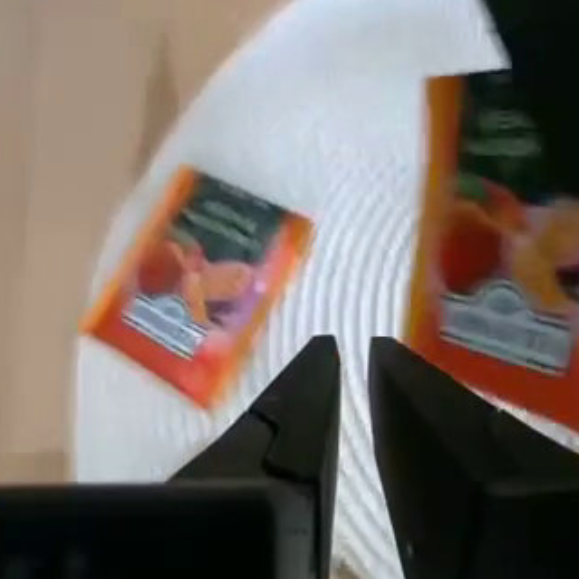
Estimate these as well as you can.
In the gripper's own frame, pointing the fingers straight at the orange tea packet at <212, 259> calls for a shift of 45 mm to the left and 21 mm down.
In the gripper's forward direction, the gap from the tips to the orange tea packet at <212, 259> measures 108 mm.
